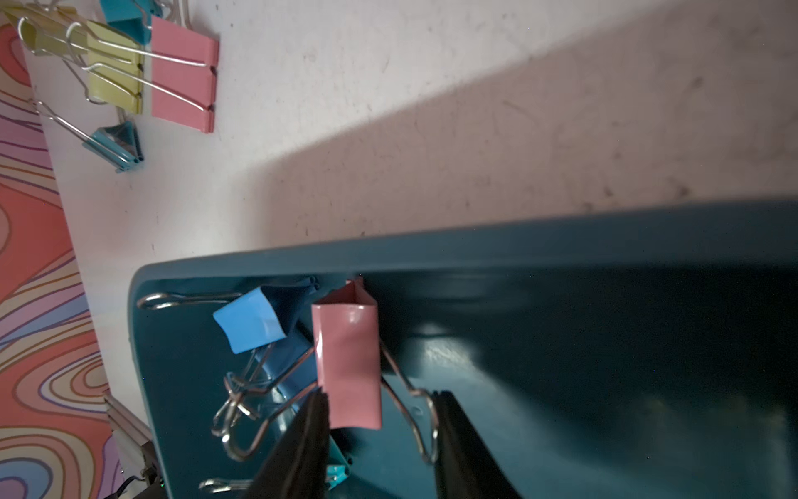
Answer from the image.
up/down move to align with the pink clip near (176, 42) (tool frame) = Up: 11.6 cm
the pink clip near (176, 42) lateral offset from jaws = Left: 12.7 cm
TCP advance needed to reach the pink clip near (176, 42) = 13.6 cm
